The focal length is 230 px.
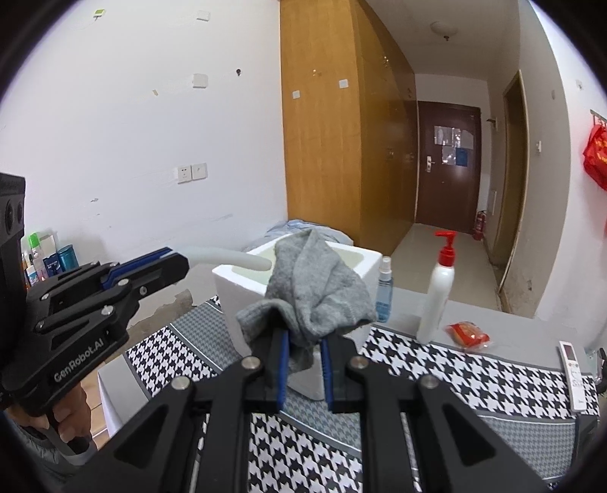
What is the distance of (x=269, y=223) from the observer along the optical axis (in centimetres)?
163.4

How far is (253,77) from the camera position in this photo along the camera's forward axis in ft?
3.743

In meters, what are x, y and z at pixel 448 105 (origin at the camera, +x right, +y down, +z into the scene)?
(2.207, -2.339, 2.455)

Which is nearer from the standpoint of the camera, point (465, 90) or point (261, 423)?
point (261, 423)

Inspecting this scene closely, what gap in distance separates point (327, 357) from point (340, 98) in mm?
1524

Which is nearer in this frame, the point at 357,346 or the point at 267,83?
the point at 357,346

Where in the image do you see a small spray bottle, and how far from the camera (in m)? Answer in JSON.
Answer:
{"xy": [384, 288], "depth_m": 0.403}

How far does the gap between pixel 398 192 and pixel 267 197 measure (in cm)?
148.6

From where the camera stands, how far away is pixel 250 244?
1.500m

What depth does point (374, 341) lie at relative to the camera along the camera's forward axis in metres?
0.380

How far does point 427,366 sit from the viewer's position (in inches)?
12.21

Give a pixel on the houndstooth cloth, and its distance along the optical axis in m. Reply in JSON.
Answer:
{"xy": [474, 376], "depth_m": 0.266}

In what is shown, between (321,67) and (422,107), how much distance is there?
2.596 m

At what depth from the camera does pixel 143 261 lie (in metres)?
0.132

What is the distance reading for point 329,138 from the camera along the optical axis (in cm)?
134.6

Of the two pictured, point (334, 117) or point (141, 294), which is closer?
point (141, 294)

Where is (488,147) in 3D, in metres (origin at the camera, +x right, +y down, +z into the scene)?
(2.765, -1.653, 2.343)

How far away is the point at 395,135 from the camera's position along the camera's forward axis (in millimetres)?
1874

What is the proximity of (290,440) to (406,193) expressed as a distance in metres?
2.915
